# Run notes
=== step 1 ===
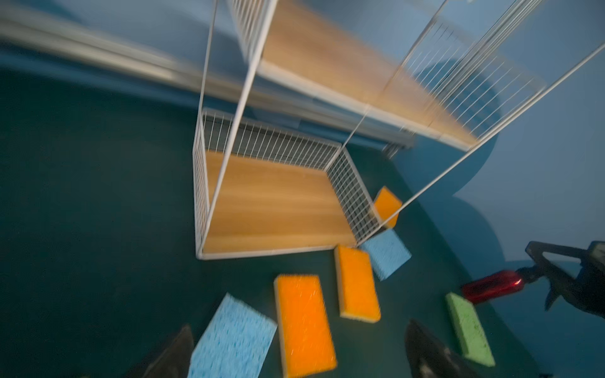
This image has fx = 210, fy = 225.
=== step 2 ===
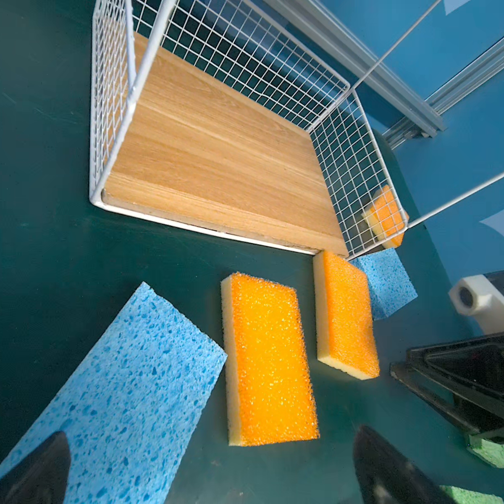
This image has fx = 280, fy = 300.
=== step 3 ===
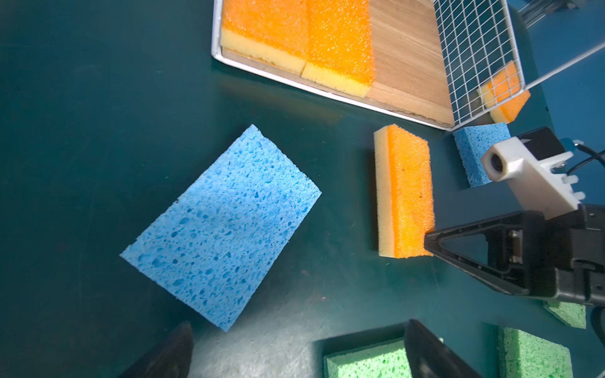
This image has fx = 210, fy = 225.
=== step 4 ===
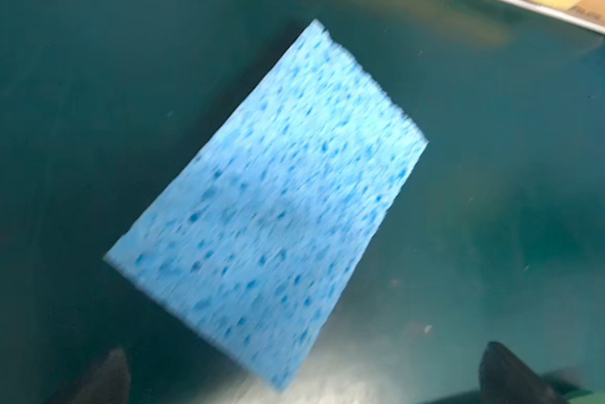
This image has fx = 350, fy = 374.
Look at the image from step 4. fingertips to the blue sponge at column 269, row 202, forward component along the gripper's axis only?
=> About 5.1 centimetres.
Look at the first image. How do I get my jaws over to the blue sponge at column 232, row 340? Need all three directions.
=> Left 7.3 centimetres, down 14.5 centimetres, forward 9.5 centimetres.
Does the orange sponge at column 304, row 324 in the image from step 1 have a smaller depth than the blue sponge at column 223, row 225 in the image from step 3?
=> No.
